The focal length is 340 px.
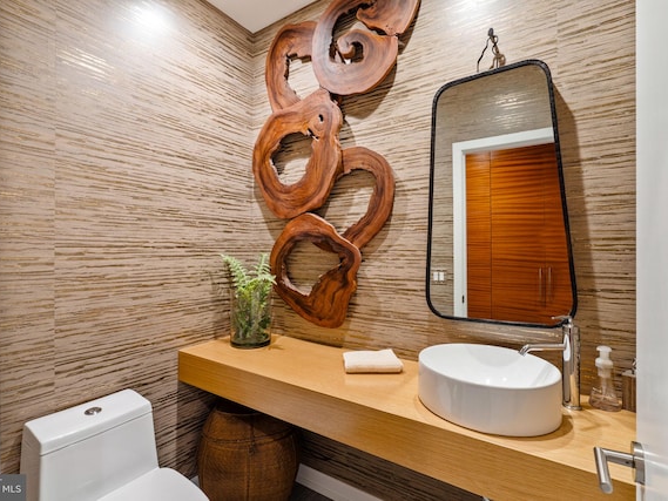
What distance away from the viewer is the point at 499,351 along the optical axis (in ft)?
4.11

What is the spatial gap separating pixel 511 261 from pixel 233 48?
5.95 feet

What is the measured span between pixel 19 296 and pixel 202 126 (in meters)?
1.09

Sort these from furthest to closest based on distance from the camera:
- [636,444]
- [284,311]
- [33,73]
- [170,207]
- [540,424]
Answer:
[284,311], [170,207], [33,73], [540,424], [636,444]

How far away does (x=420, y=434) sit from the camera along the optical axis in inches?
39.9

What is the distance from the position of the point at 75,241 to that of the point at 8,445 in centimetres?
73

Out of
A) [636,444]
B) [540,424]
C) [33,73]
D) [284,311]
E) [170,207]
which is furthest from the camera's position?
[284,311]

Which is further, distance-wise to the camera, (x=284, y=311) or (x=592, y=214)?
(x=284, y=311)

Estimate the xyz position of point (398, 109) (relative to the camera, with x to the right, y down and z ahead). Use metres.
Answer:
(0.29, -0.64, 1.53)

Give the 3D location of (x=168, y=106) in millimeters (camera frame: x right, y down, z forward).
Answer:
(-791, -688, 1567)

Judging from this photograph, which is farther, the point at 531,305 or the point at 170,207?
the point at 170,207

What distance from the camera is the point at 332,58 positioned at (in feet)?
5.56

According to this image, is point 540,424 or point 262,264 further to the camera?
point 262,264

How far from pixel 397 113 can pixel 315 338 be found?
1189 millimetres

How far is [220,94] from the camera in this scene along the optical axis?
1.81 meters

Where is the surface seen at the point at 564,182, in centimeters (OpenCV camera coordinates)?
(80, -24, 120)

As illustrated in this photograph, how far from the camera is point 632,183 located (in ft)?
3.67

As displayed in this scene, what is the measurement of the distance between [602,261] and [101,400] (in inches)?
75.8

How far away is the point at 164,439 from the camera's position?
5.12 ft

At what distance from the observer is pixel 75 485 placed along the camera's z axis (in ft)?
3.59

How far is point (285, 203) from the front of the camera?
1.80 metres

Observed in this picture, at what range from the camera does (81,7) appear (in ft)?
4.17

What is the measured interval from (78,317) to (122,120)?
2.73 feet
